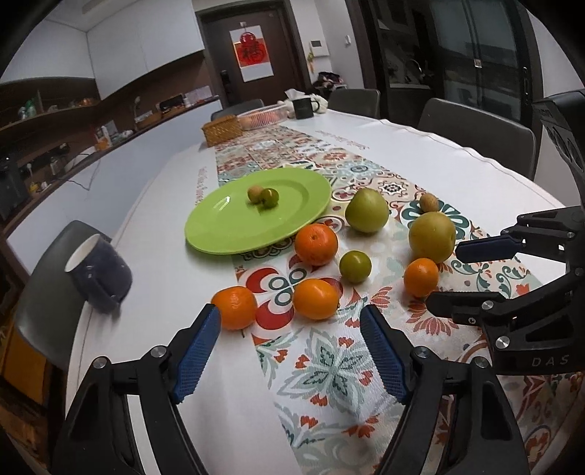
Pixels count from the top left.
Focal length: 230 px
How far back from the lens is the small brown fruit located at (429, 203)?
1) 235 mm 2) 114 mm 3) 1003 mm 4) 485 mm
1
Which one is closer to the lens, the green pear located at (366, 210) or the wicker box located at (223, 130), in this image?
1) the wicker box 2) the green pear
2
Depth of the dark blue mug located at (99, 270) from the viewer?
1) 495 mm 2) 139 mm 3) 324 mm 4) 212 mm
4
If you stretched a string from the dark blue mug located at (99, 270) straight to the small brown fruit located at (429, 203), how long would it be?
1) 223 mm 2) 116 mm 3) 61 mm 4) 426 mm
4
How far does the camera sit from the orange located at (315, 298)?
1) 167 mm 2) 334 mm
1
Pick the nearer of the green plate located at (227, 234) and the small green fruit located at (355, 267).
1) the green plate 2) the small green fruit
2
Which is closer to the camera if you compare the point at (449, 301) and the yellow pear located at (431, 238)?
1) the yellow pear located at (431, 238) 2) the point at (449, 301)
2
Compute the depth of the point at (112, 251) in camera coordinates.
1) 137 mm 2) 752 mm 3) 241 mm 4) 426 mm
3
